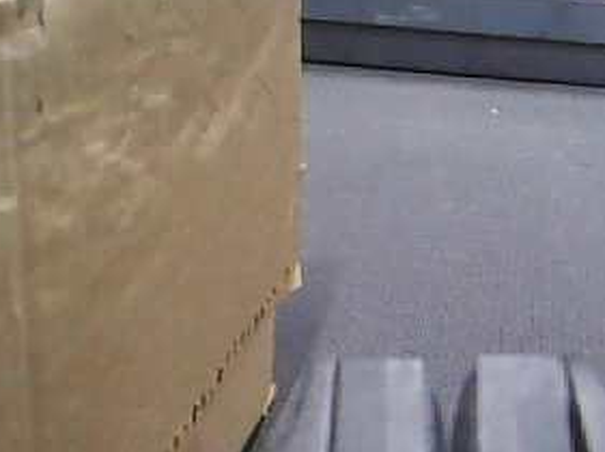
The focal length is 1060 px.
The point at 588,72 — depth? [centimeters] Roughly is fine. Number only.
93
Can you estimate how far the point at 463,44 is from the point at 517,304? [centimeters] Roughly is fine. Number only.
46
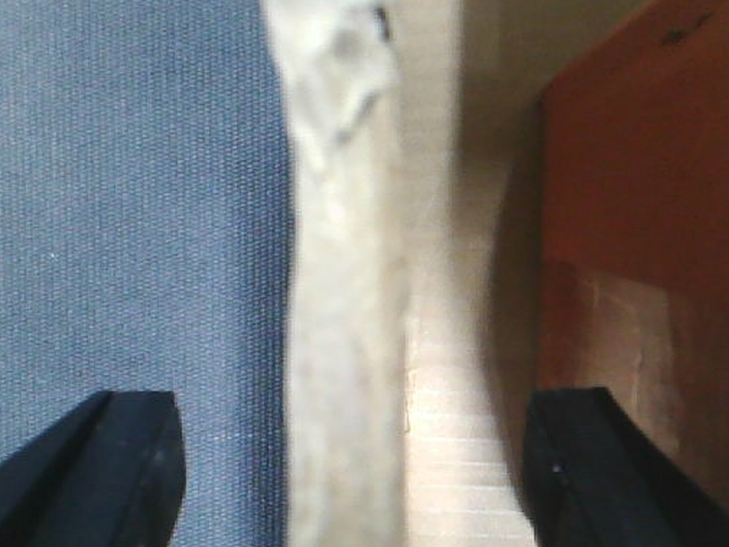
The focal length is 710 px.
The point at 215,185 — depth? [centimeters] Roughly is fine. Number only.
22
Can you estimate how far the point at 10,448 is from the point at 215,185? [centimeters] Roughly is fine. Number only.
11
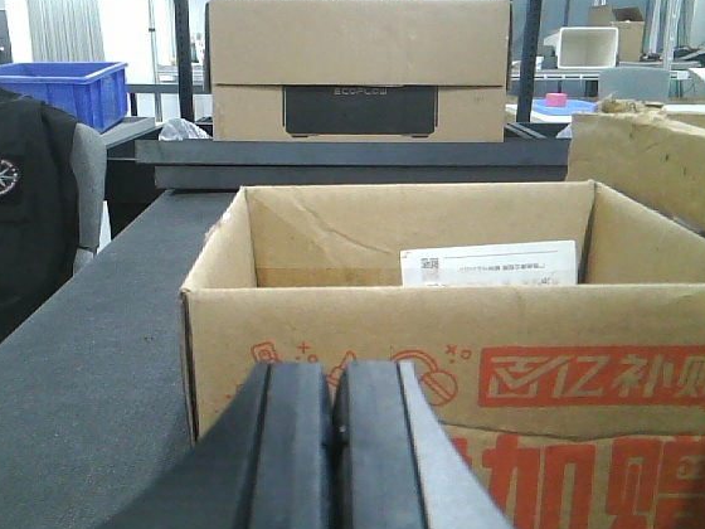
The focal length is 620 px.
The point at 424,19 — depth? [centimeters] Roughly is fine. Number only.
96
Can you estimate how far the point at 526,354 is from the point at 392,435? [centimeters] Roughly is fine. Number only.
17
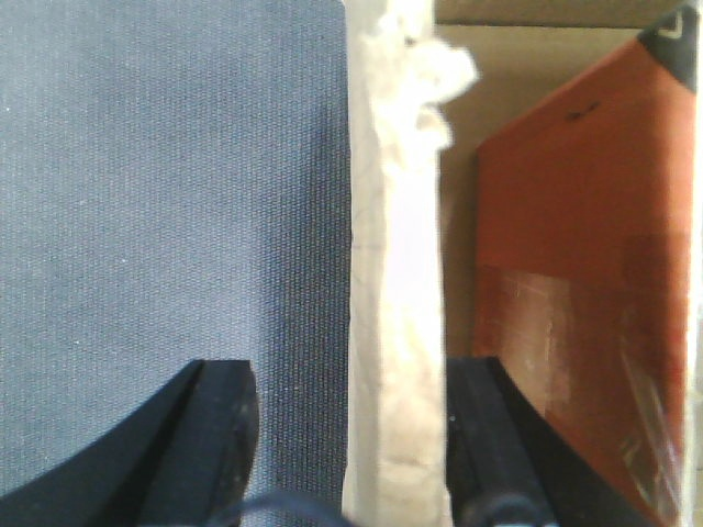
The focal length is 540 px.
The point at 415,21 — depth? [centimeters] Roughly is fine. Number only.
8
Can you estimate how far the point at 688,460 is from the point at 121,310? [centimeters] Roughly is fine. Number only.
22
